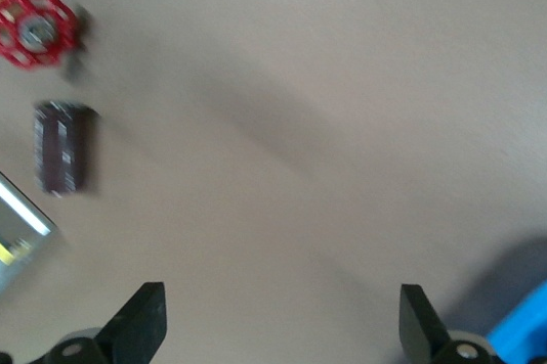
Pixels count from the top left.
If this image were rotated 180 degrees, which side of the red handwheel would the gripper be on, left or right?
A: right
B: left
B: left
After exchanging the two side halves of this picture, would the left half contain the red handwheel?
A: no
B: yes
A: no
To slide the dark brown cylindrical capacitor toward the centre of the photo, which side of it should you push on, right or left?
A: left
B: right
A: left
In a 1x2 grid whose cells are indexed by decreasing x, which cell contains the dark brown cylindrical capacitor, column 0 or column 1?
A: column 1
B: column 0
A: column 1
Trimming the image upward from its lower edge, which of the red handwheel or the dark brown cylindrical capacitor is the last to be trimmed off?
A: the dark brown cylindrical capacitor
B: the red handwheel
B: the red handwheel
